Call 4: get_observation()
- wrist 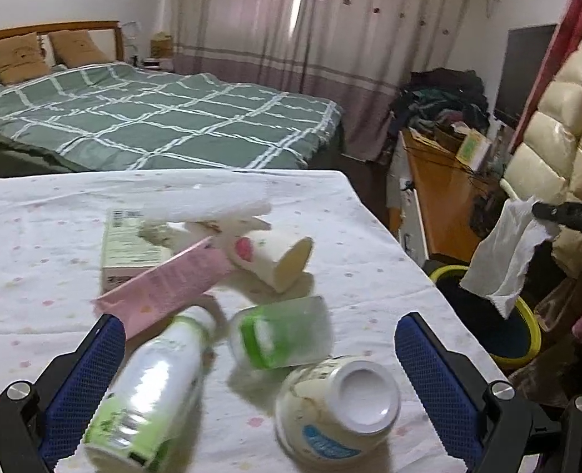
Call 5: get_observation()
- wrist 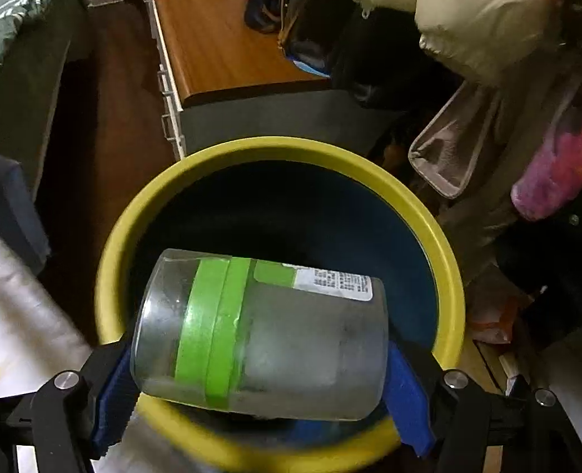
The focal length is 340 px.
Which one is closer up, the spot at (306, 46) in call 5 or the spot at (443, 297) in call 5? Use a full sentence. Comparing the spot at (306, 46) in call 5 and the spot at (443, 297) in call 5, the smaller distance from the camera belongs to the spot at (443, 297) in call 5.
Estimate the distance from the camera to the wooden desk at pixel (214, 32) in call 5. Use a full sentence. Along the camera's viewing axis, the wooden desk at pixel (214, 32) in call 5 is 607 millimetres out.
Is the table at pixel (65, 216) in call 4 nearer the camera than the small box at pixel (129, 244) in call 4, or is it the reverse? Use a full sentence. Looking at the table at pixel (65, 216) in call 4 and the small box at pixel (129, 244) in call 4, the camera sits closer to the small box.
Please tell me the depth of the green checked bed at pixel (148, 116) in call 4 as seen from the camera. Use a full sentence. The depth of the green checked bed at pixel (148, 116) in call 4 is 1413 millimetres.
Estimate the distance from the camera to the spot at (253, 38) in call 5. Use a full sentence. The spot at (253, 38) in call 5 sits 602 millimetres from the camera.
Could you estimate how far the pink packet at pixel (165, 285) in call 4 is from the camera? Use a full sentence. Seen from the camera, the pink packet at pixel (165, 285) in call 4 lies at a depth of 265 millimetres.
